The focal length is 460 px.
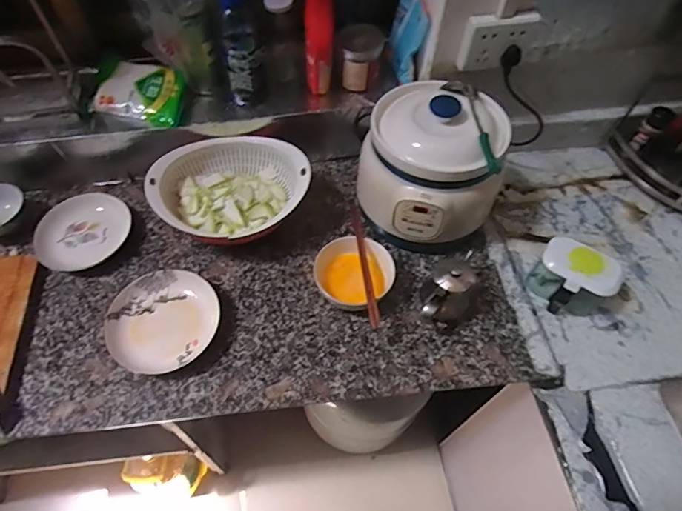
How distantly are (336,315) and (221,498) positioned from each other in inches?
32.15

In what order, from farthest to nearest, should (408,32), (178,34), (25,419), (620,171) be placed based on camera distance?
(620,171) → (408,32) → (178,34) → (25,419)

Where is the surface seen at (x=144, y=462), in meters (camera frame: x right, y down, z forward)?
(-0.439, 0.462, 0.986)

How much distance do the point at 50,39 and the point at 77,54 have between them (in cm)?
7.2

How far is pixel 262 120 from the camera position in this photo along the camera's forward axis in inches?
32.90

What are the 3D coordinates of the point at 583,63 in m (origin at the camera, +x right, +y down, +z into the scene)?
(0.423, -0.338, 0.847)

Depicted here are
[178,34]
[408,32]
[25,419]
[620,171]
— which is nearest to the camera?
[25,419]

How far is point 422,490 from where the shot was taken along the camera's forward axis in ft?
4.111

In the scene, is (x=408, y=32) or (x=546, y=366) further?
(x=408, y=32)

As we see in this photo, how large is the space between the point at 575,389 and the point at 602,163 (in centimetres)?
49.9

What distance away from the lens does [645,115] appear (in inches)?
35.85

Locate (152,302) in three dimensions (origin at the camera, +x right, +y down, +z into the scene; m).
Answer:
(-0.314, 0.078, 0.738)

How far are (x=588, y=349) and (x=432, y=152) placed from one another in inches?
15.55

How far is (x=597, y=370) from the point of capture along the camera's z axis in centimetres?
73.7

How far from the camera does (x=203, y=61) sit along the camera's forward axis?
78.4 centimetres

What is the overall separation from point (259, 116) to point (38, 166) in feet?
1.437

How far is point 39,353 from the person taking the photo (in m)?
0.684

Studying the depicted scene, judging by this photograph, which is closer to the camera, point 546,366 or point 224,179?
point 546,366

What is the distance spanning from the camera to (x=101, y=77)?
0.849 metres

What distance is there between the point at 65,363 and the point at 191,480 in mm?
691

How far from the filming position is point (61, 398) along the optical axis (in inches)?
25.80

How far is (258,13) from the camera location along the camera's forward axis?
0.723 meters

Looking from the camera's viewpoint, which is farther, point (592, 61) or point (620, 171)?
point (620, 171)
